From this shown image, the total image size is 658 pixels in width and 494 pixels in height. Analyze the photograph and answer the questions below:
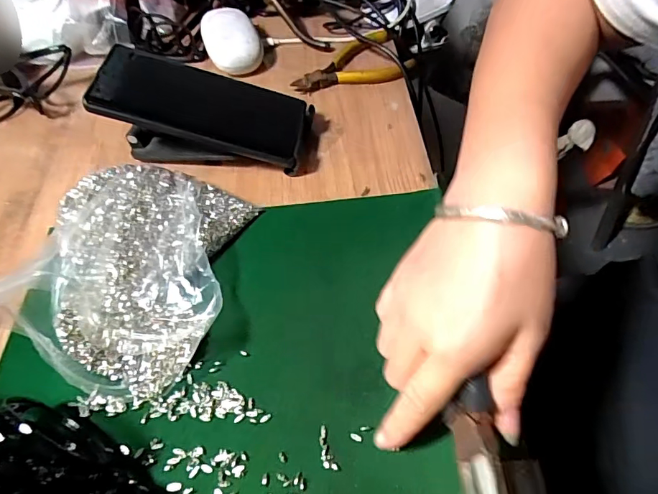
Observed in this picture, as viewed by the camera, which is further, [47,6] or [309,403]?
[47,6]

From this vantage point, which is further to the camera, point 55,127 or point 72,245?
point 55,127

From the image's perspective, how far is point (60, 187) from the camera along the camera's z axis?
398 millimetres

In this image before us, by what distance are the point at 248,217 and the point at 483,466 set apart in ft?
0.766

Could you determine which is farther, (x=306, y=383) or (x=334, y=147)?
(x=334, y=147)

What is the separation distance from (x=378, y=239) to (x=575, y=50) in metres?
0.167

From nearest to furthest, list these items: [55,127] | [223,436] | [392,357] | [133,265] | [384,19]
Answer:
[392,357], [223,436], [133,265], [55,127], [384,19]

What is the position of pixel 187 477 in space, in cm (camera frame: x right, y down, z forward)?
(-7.8, 12.6, 25.6)

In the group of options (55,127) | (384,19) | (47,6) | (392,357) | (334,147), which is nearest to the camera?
(392,357)

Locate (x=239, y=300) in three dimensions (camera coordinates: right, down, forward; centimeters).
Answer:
(-6.2, 3.7, 32.2)

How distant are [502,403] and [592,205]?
4.579 ft

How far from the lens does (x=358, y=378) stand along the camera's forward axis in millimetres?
281

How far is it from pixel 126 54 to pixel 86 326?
21.6 cm

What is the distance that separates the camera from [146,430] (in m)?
0.273

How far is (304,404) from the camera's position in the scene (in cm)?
27.6

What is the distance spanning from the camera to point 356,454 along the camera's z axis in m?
0.257

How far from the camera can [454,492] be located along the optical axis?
0.789 ft

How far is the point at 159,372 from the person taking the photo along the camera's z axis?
290mm

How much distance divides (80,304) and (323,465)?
0.622 feet

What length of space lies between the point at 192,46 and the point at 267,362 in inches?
14.66

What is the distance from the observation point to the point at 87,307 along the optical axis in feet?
1.018

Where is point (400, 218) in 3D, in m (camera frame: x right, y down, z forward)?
(0.054, -0.021, 0.350)

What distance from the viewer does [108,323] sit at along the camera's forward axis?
1.007 ft
